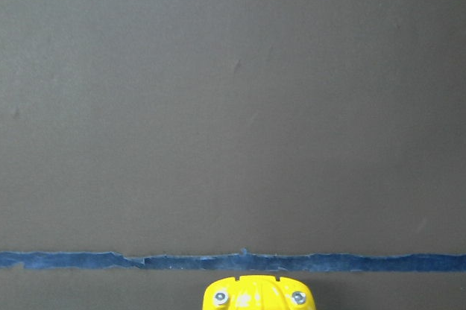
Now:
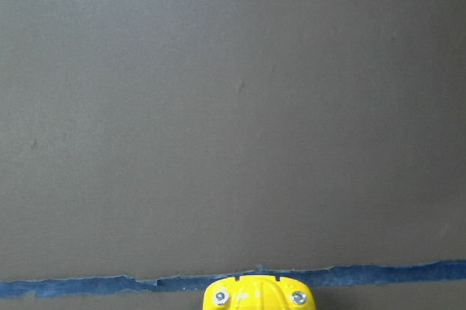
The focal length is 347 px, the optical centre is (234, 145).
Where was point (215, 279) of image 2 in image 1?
[201, 260]
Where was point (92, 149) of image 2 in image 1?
[78, 123]
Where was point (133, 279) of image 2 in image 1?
[121, 256]
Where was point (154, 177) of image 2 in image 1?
[143, 157]
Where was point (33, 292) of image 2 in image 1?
[22, 264]
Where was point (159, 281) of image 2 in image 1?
[146, 259]
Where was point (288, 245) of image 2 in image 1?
[273, 231]
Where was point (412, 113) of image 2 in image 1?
[409, 109]
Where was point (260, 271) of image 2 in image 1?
[244, 255]
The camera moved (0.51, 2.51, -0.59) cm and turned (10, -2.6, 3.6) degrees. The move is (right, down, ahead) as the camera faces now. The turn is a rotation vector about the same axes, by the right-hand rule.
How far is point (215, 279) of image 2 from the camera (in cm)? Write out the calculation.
In image 1: (201, 260)
Lens distortion: small
With the camera's turn undone = (201, 260) rotated by (-10, 2.6, -3.6) degrees = (225, 333)
Shift in y = 333 − 279 = 54 px
Pixels from centre = 333 − 145 = 188 px
Depth = (focal length × move down − pixels from centre × move ahead) ÷ shift = (347 × 2.51 − 188 × (-0.59)) ÷ 54 = (870.97 − (-110.92)) ÷ 54 = 981.89 ÷ 54 = 18.2 cm
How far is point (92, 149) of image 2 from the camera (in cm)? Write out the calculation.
In image 1: (78, 123)
Lens distortion: small
With the camera's turn undone = (78, 123) rotated by (-10, 2.6, -3.6) degrees = (96, 193)
Shift in y = 193 − 149 = 44 px
Pixels from centre = 193 − 145 = 48 px
Depth = (focal length × move down − pixels from centre × move ahead) ÷ shift = (347 × 2.51 − 48 × (-0.59)) ÷ 44 = (870.97 − (-28.32)) ÷ 44 = 899.29 ÷ 44 = 20.4 cm
